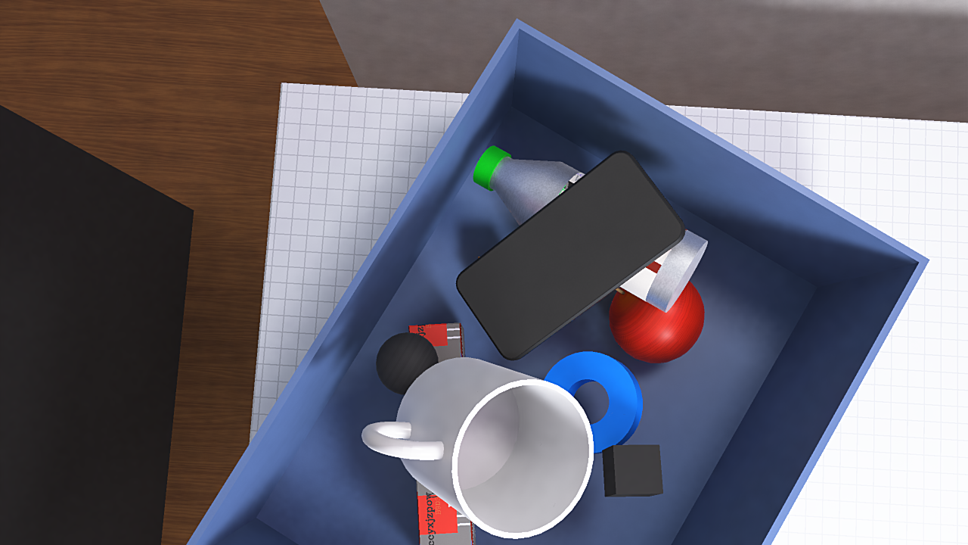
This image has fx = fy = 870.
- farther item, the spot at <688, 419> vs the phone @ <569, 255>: the spot at <688, 419>
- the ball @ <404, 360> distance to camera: 0.563 meters
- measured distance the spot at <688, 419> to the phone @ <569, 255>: 0.208 meters
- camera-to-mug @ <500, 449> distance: 0.589 meters
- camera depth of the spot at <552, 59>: 0.576 meters
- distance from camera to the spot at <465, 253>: 0.711 meters
